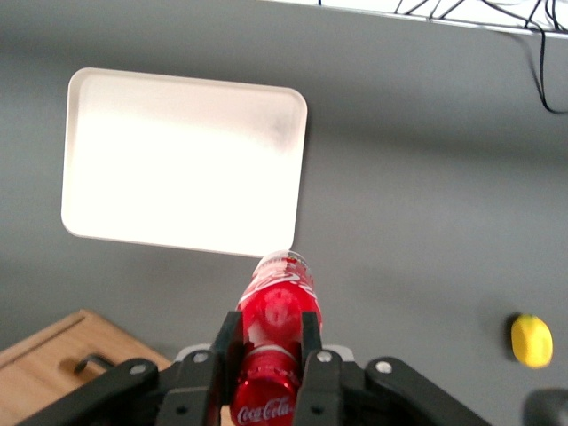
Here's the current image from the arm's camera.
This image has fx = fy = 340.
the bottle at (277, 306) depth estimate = 0.176m
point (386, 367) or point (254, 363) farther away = Point (254, 363)
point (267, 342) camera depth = 0.147m
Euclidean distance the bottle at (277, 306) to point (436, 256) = 0.457m
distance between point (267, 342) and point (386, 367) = 0.061m
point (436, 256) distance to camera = 0.559m
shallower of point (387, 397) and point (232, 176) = Point (387, 397)
